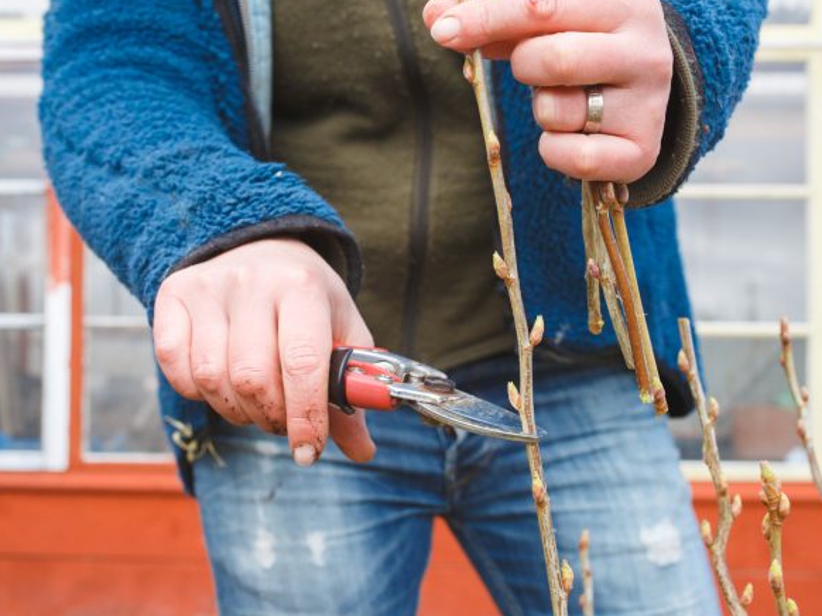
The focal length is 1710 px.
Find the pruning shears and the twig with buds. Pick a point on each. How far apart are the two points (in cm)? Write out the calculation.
Pruning shears: pixel (415, 393), depth ≈ 82.6 cm
Twig with buds: pixel (593, 195), depth ≈ 79.2 cm
Difference across the image ≈ 12.4 cm
Depth difference = 82.6 − 79.2 = 3.4 cm
Distance = √(difference across the image² + depth difference²) = √(12.4² + 3.4²) = 12.9 cm
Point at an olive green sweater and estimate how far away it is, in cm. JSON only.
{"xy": [374, 78], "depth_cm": 117.7}
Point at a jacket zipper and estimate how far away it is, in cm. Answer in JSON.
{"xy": [408, 78], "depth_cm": 116.6}
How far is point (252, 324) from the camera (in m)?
0.83
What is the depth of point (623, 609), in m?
1.13
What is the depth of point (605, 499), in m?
1.15
